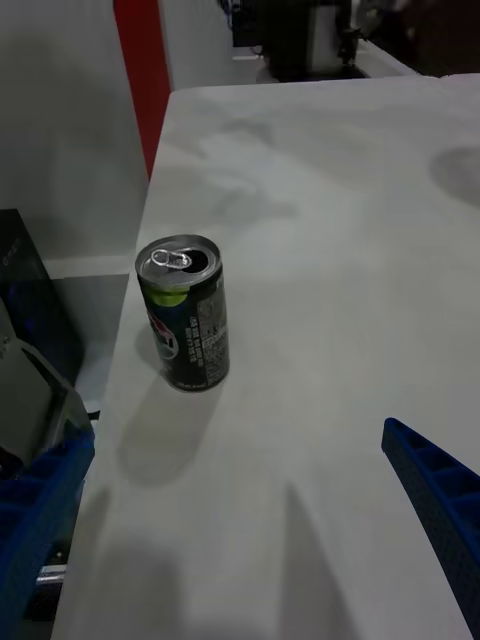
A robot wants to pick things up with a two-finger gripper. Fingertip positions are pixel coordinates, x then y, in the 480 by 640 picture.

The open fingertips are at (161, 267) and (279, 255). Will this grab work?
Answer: No

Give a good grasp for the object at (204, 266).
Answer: [[125, 303], [239, 290]]

